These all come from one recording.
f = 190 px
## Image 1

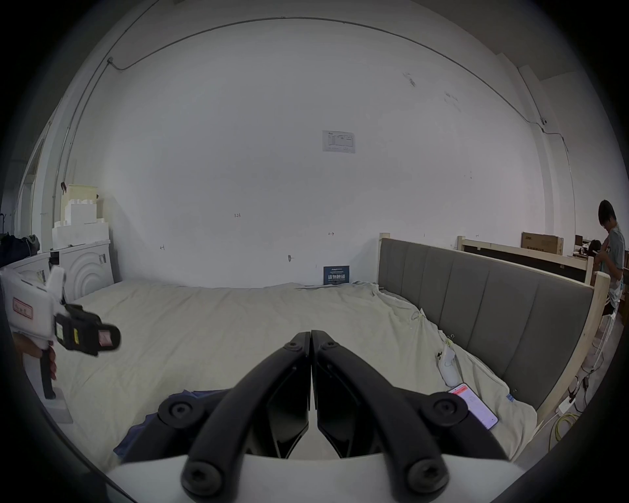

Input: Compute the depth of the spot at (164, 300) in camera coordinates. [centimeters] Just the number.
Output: 79.0
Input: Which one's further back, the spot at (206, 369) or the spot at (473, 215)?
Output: spot at (473, 215)
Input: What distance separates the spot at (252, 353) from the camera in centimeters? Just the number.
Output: 49.8
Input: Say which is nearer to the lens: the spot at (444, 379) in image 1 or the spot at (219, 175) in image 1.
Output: spot at (444, 379) in image 1
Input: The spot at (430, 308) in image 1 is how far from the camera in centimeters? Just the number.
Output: 60.7
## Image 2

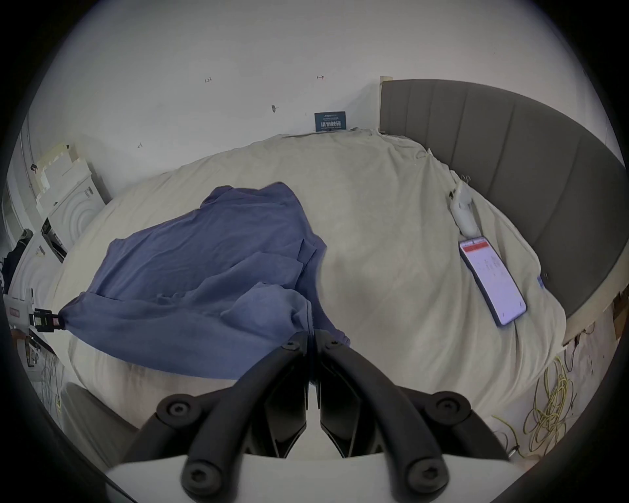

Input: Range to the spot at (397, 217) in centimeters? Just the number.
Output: 31.7
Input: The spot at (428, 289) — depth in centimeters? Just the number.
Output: 22.0
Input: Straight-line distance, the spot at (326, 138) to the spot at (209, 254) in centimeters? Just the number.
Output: 73.1
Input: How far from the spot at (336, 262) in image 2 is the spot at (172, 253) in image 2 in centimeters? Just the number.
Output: 31.5
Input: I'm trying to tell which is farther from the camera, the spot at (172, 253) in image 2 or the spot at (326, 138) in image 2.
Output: spot at (326, 138) in image 2
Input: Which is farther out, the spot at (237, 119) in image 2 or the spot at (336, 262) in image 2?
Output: spot at (237, 119) in image 2
